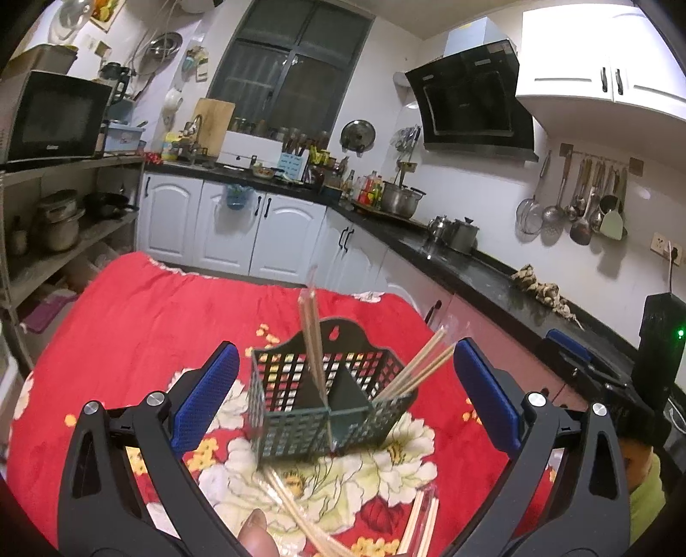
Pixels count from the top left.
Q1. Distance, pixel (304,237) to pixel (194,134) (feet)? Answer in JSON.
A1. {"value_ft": 4}

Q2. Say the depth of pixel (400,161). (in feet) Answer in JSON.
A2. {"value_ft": 7}

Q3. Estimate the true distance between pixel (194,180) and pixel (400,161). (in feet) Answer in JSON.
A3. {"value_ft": 5}

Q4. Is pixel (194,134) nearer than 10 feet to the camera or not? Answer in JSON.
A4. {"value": true}

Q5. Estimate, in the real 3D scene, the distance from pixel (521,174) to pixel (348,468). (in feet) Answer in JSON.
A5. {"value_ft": 4}

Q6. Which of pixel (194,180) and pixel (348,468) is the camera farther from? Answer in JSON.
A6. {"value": "pixel (194,180)"}

